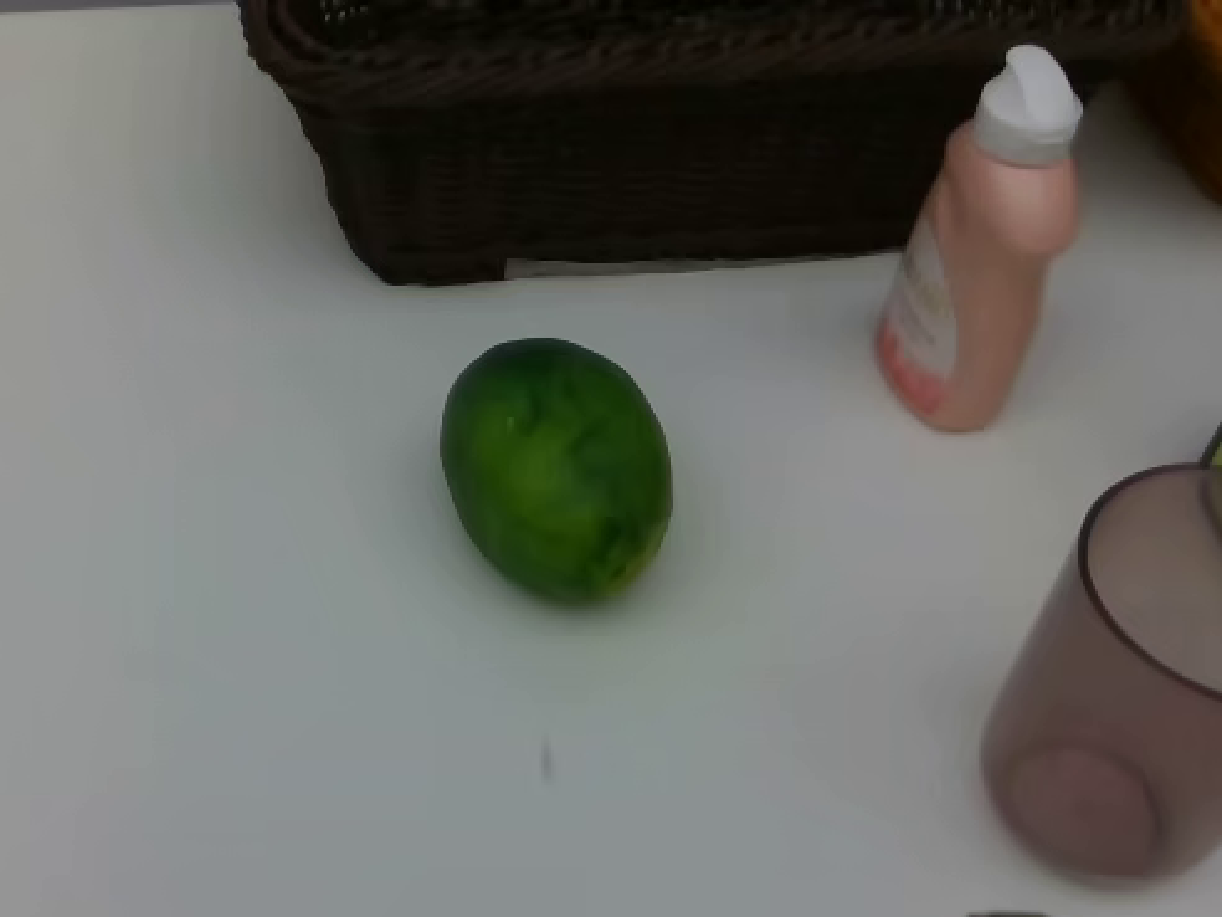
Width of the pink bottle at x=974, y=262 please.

Approx. 4.1 cm

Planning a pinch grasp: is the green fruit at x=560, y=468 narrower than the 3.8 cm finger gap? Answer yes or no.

No

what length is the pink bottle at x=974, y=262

Approx. 11.6 cm

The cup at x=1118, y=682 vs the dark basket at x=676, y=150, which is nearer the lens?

The cup

